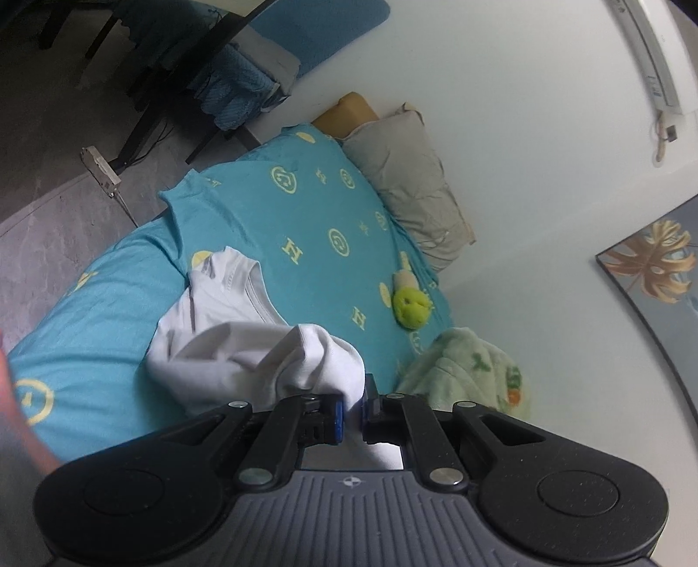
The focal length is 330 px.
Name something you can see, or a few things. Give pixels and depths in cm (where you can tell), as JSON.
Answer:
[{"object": "yellow-green plush toy", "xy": [410, 305], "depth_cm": 91.3}, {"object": "grey pillow", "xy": [410, 175], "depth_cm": 118.2}, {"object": "crumpled white T-shirt", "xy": [226, 331]}, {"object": "orange cushion", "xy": [345, 109], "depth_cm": 110.7}, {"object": "teal bed sheet", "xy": [305, 217], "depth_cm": 70.2}, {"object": "floor", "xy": [53, 183]}]

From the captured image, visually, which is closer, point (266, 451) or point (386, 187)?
point (266, 451)

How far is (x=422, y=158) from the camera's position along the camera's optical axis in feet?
3.855

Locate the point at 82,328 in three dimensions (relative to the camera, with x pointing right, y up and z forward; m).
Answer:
(-0.264, -0.024, 0.237)

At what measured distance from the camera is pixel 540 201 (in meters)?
1.346

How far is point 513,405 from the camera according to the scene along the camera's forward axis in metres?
0.643

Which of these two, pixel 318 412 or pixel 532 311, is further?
pixel 532 311

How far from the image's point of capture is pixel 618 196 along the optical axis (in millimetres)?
1220

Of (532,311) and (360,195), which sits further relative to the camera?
(532,311)

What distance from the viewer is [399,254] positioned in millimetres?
1169

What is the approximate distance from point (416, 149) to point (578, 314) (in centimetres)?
93.5

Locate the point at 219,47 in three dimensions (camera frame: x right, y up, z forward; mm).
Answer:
(-317, 614, 547)

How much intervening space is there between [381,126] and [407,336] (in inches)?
31.71

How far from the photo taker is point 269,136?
130.0 cm

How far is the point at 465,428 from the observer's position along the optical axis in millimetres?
83

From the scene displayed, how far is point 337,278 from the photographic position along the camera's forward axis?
706 mm

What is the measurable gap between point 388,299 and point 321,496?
0.858 meters

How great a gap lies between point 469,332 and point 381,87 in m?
1.066
